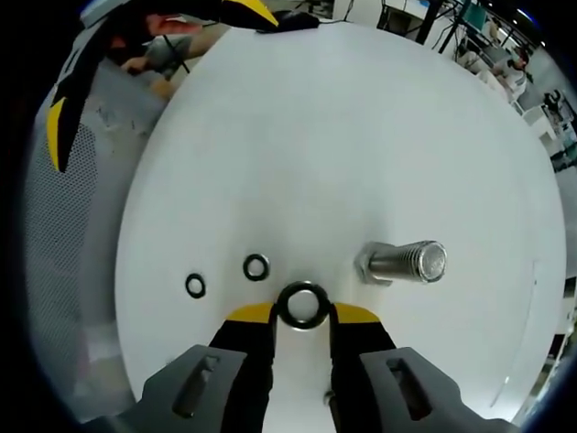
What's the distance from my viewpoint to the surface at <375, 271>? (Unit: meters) 0.101 m
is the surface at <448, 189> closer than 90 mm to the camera no
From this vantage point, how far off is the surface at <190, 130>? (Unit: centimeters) 16.1 cm
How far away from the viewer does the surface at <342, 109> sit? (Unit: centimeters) 15.8 cm
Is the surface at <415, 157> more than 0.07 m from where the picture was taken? yes
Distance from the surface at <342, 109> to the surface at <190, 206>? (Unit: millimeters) 160 mm
